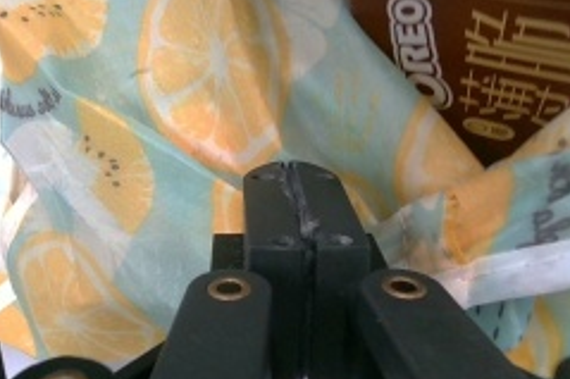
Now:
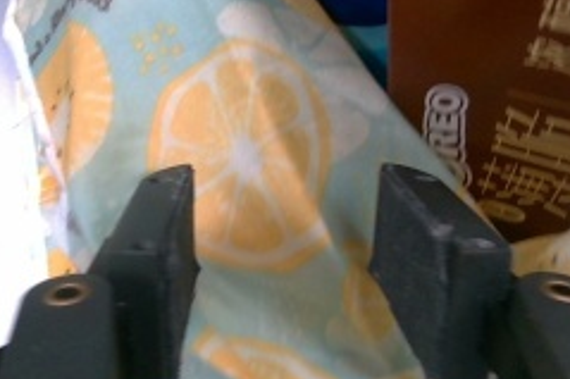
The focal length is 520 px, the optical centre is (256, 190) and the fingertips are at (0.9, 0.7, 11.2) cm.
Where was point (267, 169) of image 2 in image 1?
[232, 70]
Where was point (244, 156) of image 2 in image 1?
[218, 56]
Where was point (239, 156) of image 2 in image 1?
[215, 57]
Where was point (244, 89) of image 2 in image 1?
out of view
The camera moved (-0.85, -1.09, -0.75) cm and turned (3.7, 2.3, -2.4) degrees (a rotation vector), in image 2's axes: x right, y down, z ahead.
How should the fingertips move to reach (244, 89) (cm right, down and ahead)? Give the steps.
Same point in image 1: out of view, so can't triangulate
Depth ≈ 12.0 cm
Right of the camera = (x - centre x) · depth / focal length = (244 - 256) · 12.0 / 520 = -0.3 cm
Down from the camera = (y - centre y) · depth / focal length = (89 - 190) · 12.0 / 520 = -2.3 cm
Offset = (right, down, depth) - fingertips = (-0.3, -2.3, 12.0) - (0.9, 0.7, 11.2) = (-1.2, -3.0, 0.8) cm
Would closing now pinch that exact spot? no
